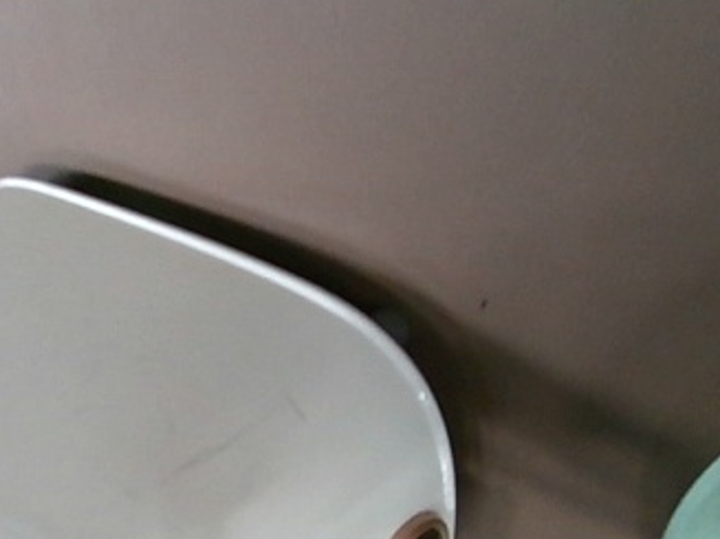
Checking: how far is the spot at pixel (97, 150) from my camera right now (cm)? 31.1 cm.
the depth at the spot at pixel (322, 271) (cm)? 26.7 cm.
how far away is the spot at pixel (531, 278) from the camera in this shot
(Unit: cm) 22.3 cm.
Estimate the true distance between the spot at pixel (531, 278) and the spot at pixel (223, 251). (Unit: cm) 9.6 cm.
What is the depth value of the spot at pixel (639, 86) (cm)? 18.6 cm.
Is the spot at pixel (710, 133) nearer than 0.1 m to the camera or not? No.
